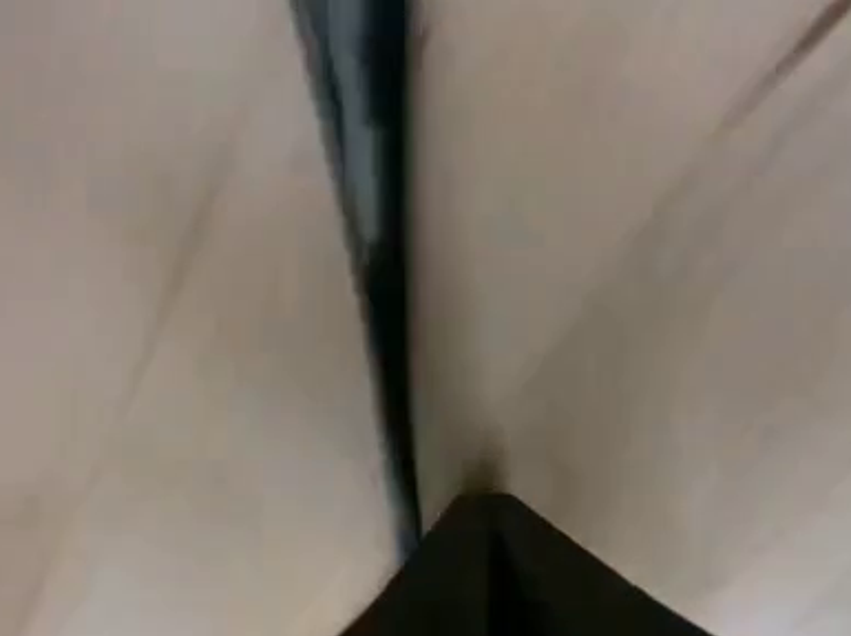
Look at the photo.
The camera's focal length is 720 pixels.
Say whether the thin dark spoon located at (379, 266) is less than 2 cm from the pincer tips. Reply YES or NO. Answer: NO.
